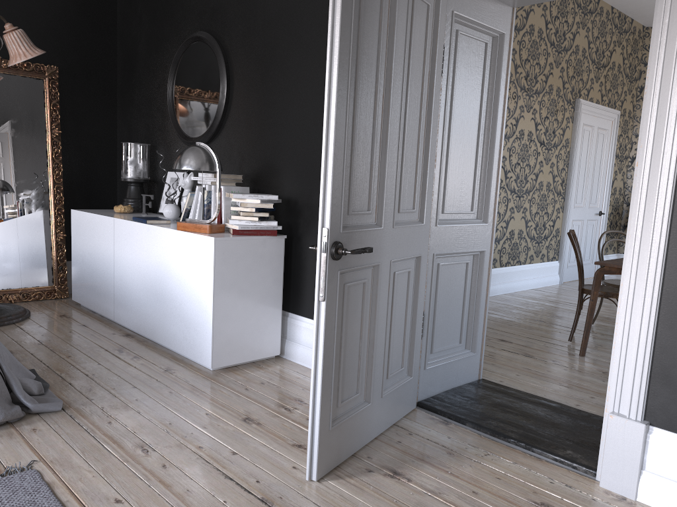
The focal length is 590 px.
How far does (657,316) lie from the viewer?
2.41 m

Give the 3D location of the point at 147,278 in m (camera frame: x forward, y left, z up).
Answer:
(4.29, 1.40, -0.10)

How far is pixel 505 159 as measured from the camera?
6.88 m

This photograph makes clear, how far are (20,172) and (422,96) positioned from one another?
4.10 metres

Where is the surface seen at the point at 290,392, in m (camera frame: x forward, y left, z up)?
(3.51, 0.29, -0.76)

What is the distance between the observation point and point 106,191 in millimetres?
6030

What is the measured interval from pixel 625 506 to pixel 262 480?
1513mm

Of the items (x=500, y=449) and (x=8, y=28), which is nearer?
(x=500, y=449)

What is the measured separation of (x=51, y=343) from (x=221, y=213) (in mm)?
1556

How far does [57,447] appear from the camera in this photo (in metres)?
2.67

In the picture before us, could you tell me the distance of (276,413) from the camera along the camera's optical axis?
10.5 feet

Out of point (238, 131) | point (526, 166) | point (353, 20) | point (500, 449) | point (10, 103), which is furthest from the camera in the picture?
point (526, 166)

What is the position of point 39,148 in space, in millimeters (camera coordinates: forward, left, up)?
(5454, 2783, 1090)

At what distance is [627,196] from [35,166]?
8542 millimetres

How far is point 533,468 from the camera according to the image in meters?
2.72

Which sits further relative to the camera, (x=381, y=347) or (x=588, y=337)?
(x=588, y=337)

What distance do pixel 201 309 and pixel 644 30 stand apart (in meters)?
8.76

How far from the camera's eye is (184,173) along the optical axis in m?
4.58

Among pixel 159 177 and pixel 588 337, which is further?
pixel 159 177

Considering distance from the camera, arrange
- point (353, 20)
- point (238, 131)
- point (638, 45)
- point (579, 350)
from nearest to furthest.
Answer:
point (353, 20), point (238, 131), point (579, 350), point (638, 45)

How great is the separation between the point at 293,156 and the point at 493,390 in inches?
80.0

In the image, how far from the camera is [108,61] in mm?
5863

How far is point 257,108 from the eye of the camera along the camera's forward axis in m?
4.29
